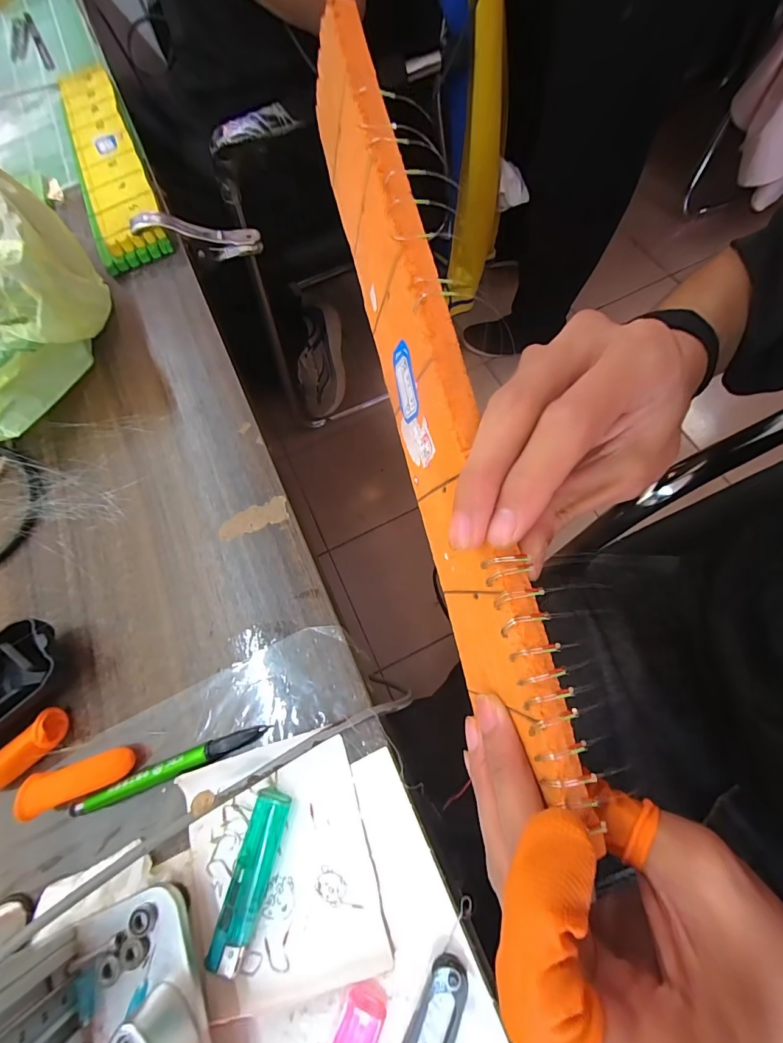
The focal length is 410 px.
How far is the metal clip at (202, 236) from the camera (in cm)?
41.1
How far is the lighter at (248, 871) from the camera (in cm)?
21.3
